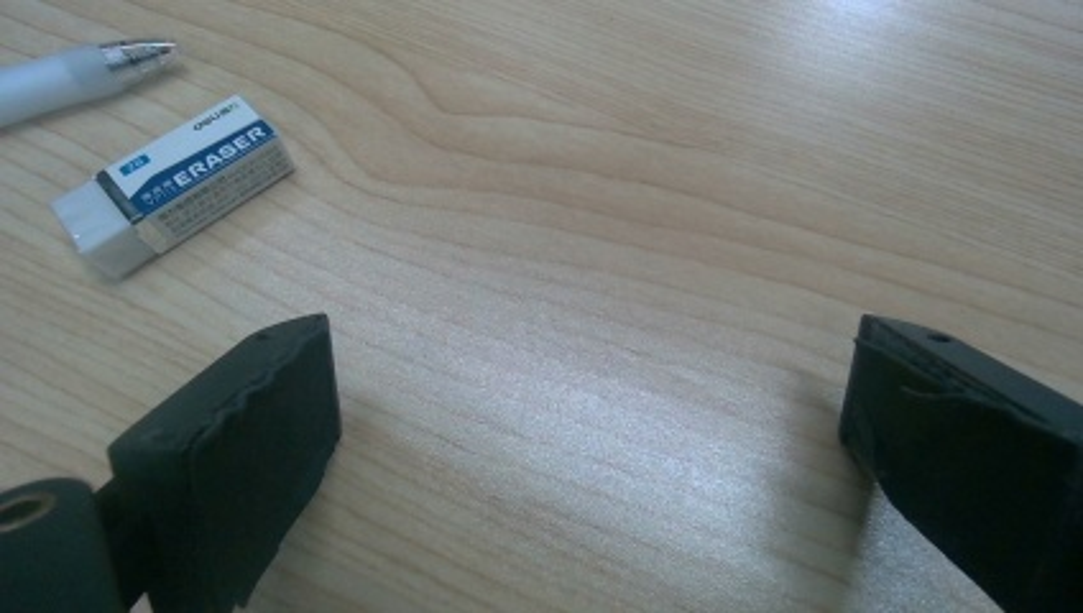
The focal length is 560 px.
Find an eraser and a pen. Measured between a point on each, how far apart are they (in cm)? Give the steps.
Eraser: at (190, 177), depth ≈ 11.3 cm
Pen: at (88, 72), depth ≈ 13.1 cm
Difference in the image plane ≈ 4.7 cm
Depth difference = 13.1 - 11.3 = 1.8 cm
Straight-line distance = √(difference in the image plane² + depth difference²) = √(4.7² + 1.8²) = 5.0 cm
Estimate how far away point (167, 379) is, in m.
0.104
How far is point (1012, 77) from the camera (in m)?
0.139
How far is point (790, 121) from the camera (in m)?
0.133
